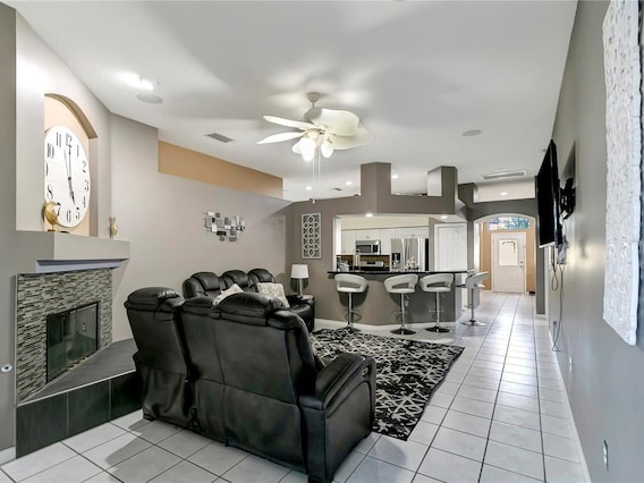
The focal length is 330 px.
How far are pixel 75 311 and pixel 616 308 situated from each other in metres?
3.83

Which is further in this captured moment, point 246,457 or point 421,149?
point 421,149

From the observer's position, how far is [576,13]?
7.72 feet

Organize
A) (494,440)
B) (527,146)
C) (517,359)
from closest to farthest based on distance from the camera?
(494,440)
(517,359)
(527,146)

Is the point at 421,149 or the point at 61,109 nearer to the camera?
the point at 61,109

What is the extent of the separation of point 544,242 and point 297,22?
122 inches

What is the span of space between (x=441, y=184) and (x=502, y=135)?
5.56 feet

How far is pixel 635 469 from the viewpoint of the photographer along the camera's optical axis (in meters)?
1.23

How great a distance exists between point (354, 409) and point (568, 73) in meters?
3.17

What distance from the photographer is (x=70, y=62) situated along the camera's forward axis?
9.39 feet

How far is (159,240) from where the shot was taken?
174 inches

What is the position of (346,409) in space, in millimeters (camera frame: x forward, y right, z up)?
(2143, 152, -1078)

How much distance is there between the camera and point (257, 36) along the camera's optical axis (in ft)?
8.42

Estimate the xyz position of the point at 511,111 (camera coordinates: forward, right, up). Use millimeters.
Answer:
(3990, 2214, 1518)

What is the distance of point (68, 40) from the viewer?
258 cm

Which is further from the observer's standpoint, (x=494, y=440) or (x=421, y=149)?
(x=421, y=149)

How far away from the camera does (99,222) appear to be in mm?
3556

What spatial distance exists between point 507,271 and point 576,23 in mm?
10494

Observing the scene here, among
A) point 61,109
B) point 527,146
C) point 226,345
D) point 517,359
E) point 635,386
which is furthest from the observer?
point 527,146

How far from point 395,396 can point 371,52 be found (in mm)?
3075

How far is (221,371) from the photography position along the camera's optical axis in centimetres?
223

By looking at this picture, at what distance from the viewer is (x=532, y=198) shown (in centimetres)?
755

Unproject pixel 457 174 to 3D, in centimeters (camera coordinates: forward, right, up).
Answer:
(685, 272, 136)
